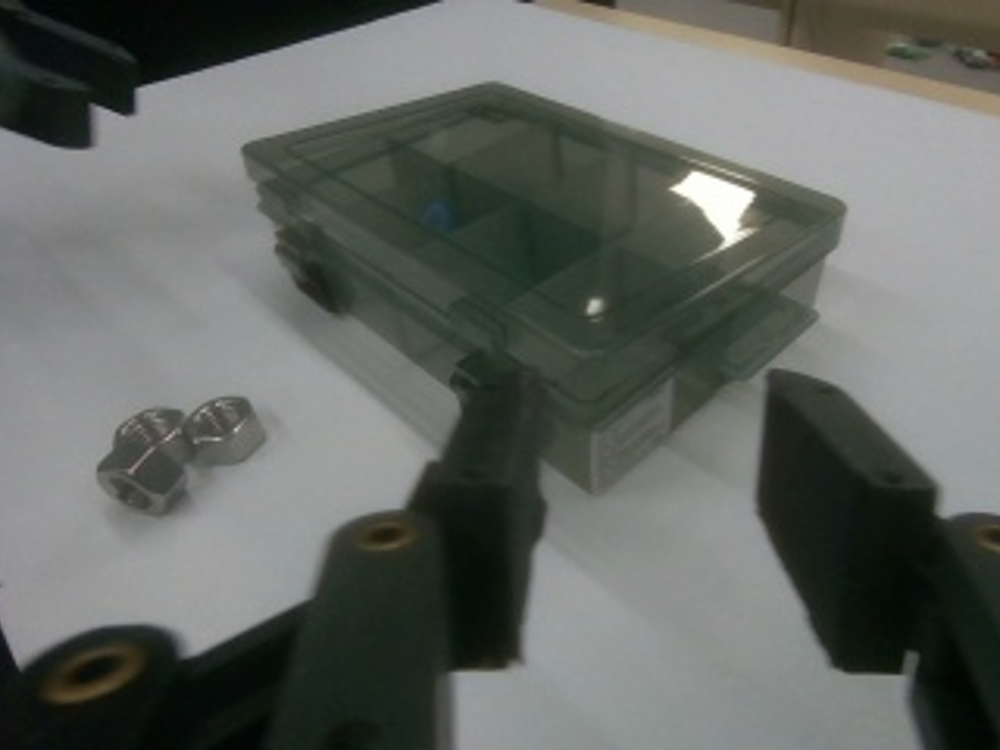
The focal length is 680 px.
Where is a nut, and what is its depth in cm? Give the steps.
Location: (223, 429)
Edge pixels: (210, 405), (238, 461)
Span in pixels = sqrt((238 - 210)^2 + (461 - 405)^2) = 63 px
Physical span: about 2.1 cm
Depth = focal length * physical span / span in pixels = 680 * 2.1 / 63 = 22.7 cm
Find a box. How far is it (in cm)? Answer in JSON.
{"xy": [501, 226], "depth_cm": 25.7}
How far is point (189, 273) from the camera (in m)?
0.31
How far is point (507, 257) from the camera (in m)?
0.27
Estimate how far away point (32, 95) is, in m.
0.24
